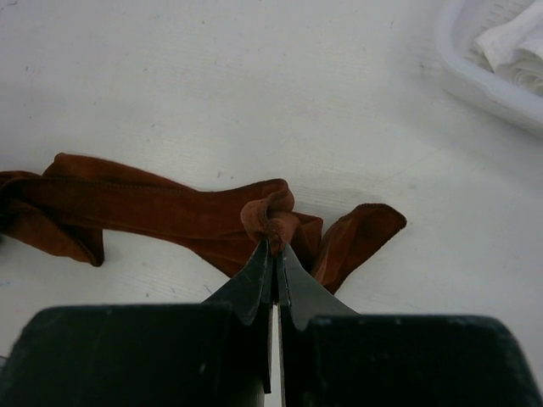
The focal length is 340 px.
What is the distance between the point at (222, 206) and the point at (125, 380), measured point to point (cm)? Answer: 34
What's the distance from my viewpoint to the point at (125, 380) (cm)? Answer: 3
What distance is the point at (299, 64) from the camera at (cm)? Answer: 38
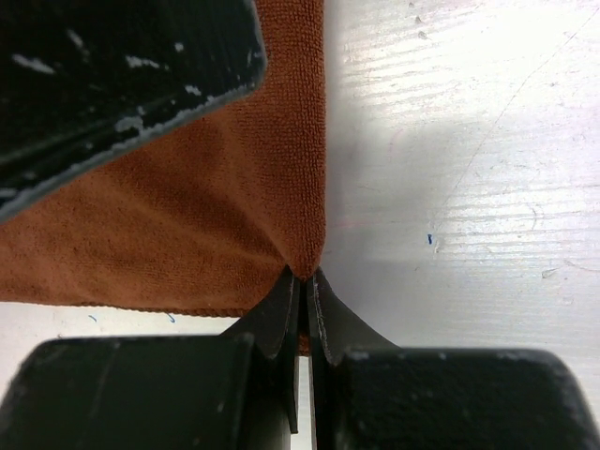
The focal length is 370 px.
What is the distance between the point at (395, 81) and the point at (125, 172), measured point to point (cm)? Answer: 11
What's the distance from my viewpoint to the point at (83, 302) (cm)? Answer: 19
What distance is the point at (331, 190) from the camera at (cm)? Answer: 15
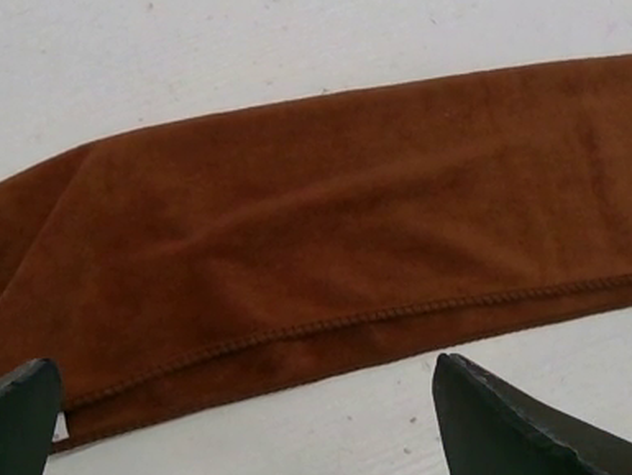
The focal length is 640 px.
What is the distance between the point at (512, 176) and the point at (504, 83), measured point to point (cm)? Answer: 6
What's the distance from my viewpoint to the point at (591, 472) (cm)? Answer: 8
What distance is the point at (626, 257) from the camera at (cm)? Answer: 37
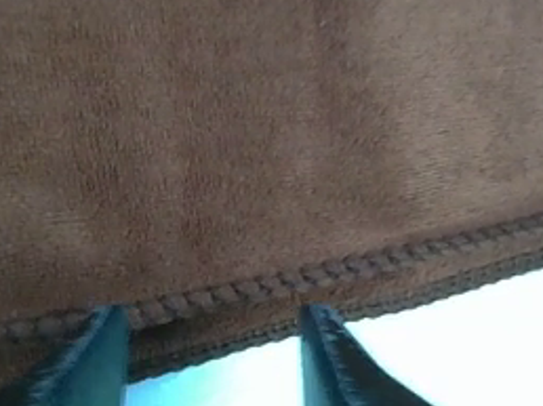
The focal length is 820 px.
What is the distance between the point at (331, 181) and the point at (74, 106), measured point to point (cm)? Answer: 6
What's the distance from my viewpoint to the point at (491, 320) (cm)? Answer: 21
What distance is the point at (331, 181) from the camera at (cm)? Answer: 18
